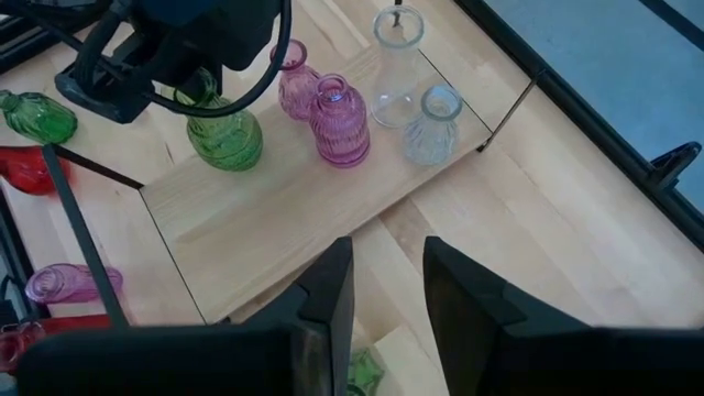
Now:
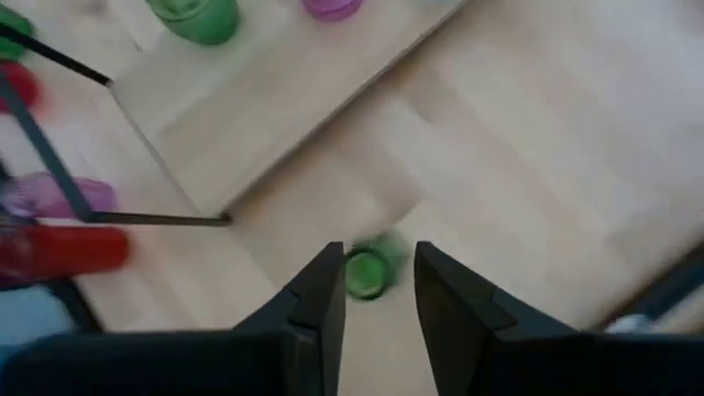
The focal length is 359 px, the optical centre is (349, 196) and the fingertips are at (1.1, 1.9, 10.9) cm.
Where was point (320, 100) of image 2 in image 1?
[324, 231]
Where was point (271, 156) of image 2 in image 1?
[278, 273]
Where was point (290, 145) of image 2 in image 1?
[296, 266]
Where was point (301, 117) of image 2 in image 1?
[307, 243]
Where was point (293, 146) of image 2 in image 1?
[297, 267]
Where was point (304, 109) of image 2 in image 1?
[309, 237]
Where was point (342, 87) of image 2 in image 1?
[343, 223]
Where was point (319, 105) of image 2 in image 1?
[322, 235]
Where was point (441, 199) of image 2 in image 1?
[415, 326]
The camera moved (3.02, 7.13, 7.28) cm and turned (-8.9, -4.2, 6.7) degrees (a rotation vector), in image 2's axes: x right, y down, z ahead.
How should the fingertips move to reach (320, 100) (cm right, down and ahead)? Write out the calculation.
In image 1: (324, 231)
Lens distortion: small
With the camera's turn undone = (324, 231) rotated by (8.9, 4.2, -6.7) degrees = (351, 176)
Parallax in y = 176 - 100 = 76 px
Pixels from centre = 176 - 196 = -20 px
Depth = (focal length · move down - pixels from centre · move ahead) / parallax = (359 · 7.13 - (-20) · 7.28) / 76 = (2559.67 - (-145.6)) / 76 = 2705.27 / 76 = 35.6 cm
Right of the camera = (x - centre x) · depth / focal length = (320 - 349) · 35.6 / 359 = -2.9 cm
Down from the camera = (y - centre y) · depth / focal length = (100 - 196) · 35.6 / 359 = -9.5 cm
From the fingertips = (right, down, depth) - fingertips = (-2.9, -9.5, 35.6) - (1.1, 1.9, 10.9) = (-4.0, -11.4, 24.7) cm
If I closed now, would that point be between the fingertips? no
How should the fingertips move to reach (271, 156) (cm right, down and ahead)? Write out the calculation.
In image 1: (278, 273)
Lens distortion: small
With the camera's turn undone = (278, 273) rotated by (8.9, 4.2, -6.7) degrees = (312, 222)
Parallax in y = 222 - 156 = 66 px
Pixels from centre = 222 - 196 = 26 px
Depth = (focal length · move down - pixels from centre · move ahead) / parallax = (359 · 7.13 - 26 · 7.28) / 66 = (2559.67 - 189.28) / 66 = 2370.39 / 66 = 35.9 cm
Right of the camera = (x - centre x) · depth / focal length = (271 - 349) · 35.9 / 359 = -7.8 cm
Down from the camera = (y - centre y) · depth / focal length = (156 - 196) · 35.9 / 359 = -4.0 cm
From the fingertips = (right, down, depth) - fingertips = (-7.8, -4.0, 35.9) - (1.1, 1.9, 10.9) = (-8.9, -5.9, 25.0) cm
If I closed now, would that point be between the fingertips? no
